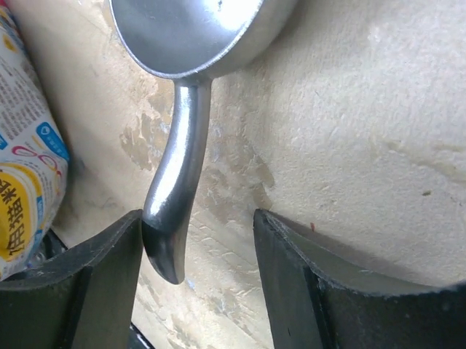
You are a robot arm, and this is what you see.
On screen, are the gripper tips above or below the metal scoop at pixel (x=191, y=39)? below
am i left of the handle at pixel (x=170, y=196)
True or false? false
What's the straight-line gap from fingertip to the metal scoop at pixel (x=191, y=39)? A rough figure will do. 3 inches
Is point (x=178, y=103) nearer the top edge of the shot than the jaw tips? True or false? true
